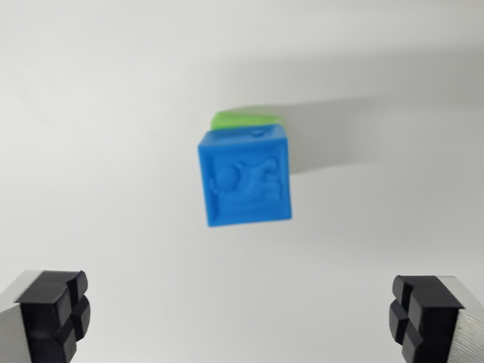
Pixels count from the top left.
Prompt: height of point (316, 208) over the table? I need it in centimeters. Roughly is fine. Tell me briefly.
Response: Measured up from the table, point (316, 208) is at 0 cm.

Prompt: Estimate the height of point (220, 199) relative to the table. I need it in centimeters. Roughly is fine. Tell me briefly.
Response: Point (220, 199) is 10 cm above the table.

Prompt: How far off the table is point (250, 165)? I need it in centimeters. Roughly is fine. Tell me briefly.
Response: Measured up from the table, point (250, 165) is at 10 cm.

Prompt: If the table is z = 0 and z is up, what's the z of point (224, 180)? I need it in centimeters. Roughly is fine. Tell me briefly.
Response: Point (224, 180) is 10 cm above the table.

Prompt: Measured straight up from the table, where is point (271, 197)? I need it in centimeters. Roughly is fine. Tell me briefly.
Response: Point (271, 197) is 10 cm above the table.

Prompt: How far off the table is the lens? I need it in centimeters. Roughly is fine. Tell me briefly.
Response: The camera is 33 cm above the table.

